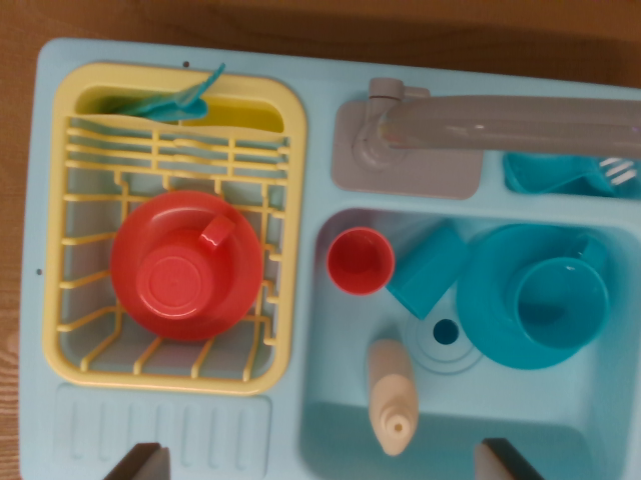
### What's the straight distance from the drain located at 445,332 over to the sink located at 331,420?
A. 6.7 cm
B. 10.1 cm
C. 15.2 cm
B

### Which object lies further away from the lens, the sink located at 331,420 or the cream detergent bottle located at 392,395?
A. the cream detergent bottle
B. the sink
B

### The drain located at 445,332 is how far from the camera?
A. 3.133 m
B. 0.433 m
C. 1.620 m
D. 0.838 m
B

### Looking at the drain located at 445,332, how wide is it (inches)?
0.7 in

